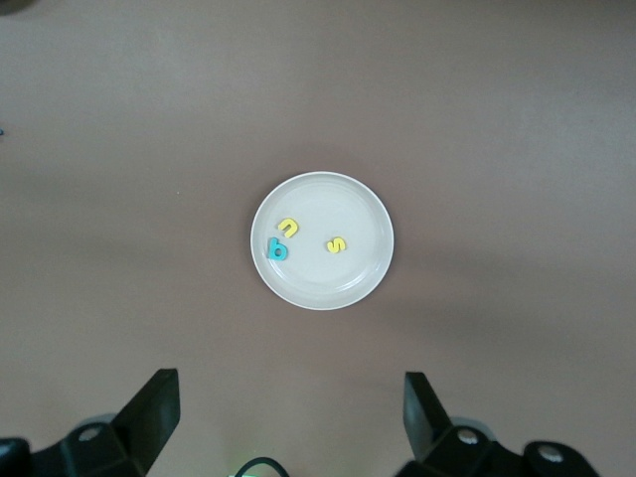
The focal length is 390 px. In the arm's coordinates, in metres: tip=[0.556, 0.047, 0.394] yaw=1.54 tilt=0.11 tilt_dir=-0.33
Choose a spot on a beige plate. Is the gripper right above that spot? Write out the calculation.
Beige plate: at (328, 283)
Where the gripper would land: (318, 222)
Offset right in the picture ≈ 0.013 m
Offset up in the picture ≈ -0.093 m
Picture right, in the arm's axes = (cos(yaw), sin(yaw)) = (cos(1.54), sin(1.54)) = (0.031, 1.000)
Picture up, in the arm's axes = (-sin(yaw), cos(yaw)) = (-1.000, 0.031)
Move = offset right × picture right + offset up × picture up = 0.013 × (0.031, 1.000) + (-0.093) × (-1.000, 0.031) = (0.093, 0.010) m
Goal = tip + move = (0.556, 0.047) + (0.093, 0.010) = (0.649, 0.057) m
Distance to move = √(0.093² + 0.010²) = 0.094 m
Lined up (within 0.02 m)? 0.094 ≥ 0.02, so no
